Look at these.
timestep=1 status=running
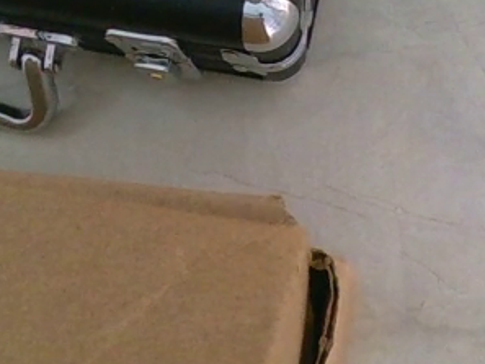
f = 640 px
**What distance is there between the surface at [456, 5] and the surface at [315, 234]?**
about 11 centimetres

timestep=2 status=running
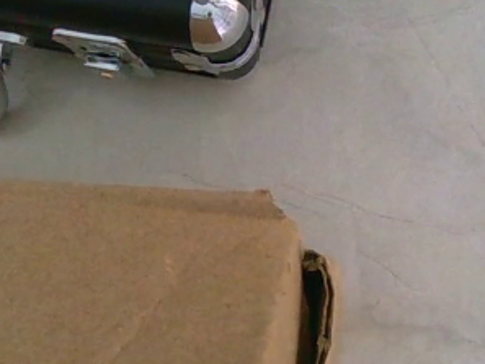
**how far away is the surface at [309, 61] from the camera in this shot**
about 26 centimetres

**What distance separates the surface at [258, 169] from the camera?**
about 26 centimetres

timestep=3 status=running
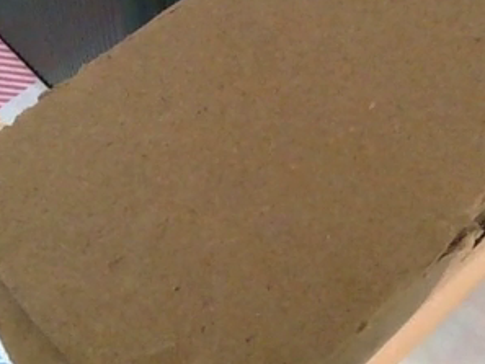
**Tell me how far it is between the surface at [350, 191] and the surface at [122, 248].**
about 3 centimetres

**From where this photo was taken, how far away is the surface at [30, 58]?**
about 43 centimetres

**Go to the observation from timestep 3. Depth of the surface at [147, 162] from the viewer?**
about 9 centimetres

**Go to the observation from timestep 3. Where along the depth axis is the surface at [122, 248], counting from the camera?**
about 8 centimetres

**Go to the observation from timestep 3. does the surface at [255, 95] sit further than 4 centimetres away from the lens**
yes

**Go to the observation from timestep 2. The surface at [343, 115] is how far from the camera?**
about 25 centimetres

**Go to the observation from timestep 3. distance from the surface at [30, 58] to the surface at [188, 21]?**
about 37 centimetres

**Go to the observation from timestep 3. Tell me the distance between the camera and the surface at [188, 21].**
about 10 centimetres

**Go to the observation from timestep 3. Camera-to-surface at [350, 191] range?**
about 8 centimetres

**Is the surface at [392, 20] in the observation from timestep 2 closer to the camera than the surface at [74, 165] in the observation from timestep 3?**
no

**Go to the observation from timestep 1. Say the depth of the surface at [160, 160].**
about 27 centimetres

